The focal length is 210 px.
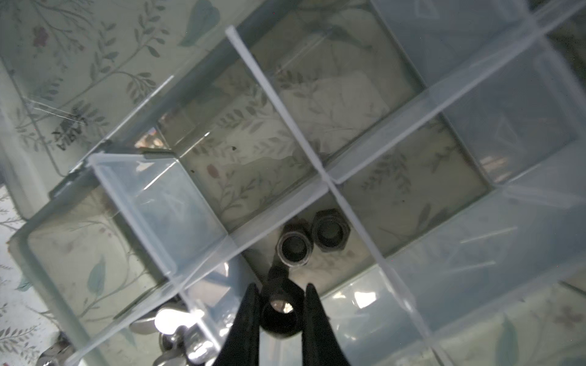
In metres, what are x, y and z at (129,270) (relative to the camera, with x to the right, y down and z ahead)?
(-0.114, 0.065, 0.153)

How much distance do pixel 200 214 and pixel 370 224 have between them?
4.14 inches

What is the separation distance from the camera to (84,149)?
0.483 feet

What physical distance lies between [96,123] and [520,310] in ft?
0.97

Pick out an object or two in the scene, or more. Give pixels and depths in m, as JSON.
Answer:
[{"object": "black nut", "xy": [281, 319], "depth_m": 0.079}, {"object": "containers", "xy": [345, 260], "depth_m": 0.132}]

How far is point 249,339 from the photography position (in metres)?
0.06

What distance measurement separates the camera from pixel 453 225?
115 mm

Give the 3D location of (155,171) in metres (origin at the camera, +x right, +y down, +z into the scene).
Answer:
(-0.069, -0.003, 0.111)

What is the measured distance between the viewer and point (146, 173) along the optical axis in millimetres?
105

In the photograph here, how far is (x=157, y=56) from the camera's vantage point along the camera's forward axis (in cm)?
13.4

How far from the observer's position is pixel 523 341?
0.12 meters

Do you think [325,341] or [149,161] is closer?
[325,341]

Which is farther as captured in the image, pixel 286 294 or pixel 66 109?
pixel 66 109

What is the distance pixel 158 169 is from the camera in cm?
11.4

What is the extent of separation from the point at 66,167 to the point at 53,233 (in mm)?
52

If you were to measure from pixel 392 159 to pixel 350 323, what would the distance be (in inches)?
4.09

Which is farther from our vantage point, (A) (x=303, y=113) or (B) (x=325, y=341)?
(A) (x=303, y=113)

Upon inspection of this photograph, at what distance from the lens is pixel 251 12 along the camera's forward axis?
12.3cm
